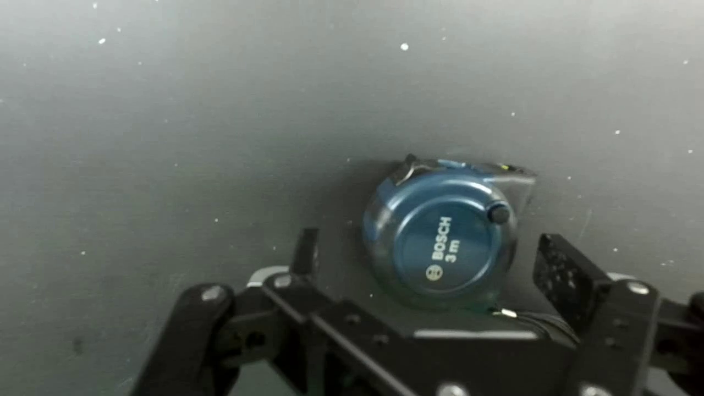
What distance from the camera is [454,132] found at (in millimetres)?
176

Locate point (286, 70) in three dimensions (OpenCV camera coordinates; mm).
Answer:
(-28, -54, 168)

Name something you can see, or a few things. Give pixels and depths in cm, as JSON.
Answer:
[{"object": "tape", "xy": [440, 242], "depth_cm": 15.5}]

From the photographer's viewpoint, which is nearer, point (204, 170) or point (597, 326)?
point (597, 326)

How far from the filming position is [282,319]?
0.353ft

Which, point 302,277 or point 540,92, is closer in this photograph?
point 302,277

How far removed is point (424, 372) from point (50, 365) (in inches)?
8.79

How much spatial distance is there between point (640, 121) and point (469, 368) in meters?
0.15

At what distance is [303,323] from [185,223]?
115mm

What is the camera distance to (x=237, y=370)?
114 mm

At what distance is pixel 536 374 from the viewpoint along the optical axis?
85 mm

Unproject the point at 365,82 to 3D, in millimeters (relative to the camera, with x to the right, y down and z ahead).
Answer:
(5, -49, 170)

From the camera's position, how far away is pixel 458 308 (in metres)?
0.17

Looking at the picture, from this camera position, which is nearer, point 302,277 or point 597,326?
point 597,326

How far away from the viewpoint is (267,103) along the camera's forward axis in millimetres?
172

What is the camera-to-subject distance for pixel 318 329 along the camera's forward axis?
9.0cm

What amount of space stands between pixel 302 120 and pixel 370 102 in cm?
3.0

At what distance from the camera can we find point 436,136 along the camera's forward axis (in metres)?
0.18
